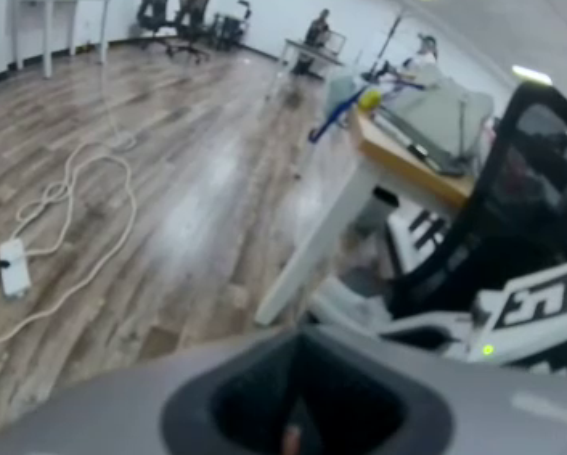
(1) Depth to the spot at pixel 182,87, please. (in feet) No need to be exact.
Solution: ~7 feet
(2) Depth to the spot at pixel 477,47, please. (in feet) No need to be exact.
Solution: ~11 feet
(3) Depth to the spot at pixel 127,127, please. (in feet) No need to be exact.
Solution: ~4 feet
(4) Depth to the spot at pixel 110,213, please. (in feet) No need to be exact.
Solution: ~3 feet
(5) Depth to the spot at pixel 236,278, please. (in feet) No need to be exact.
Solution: ~3 feet
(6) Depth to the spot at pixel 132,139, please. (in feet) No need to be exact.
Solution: ~4 feet
